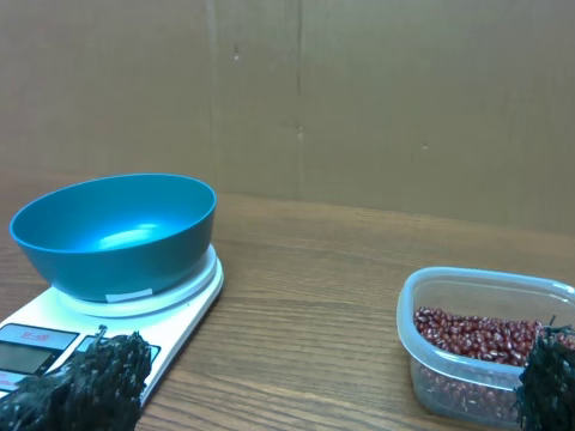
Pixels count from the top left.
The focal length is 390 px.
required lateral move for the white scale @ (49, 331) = left
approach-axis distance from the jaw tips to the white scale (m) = 0.178
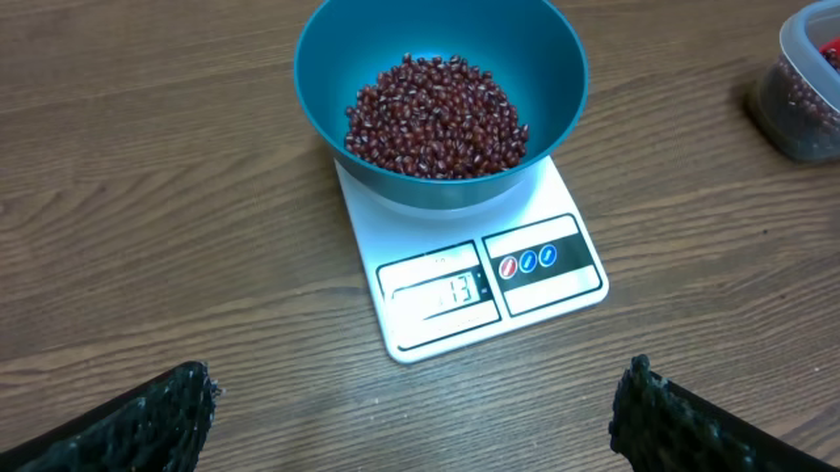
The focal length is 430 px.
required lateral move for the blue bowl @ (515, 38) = right
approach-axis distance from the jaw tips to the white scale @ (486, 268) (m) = 0.170
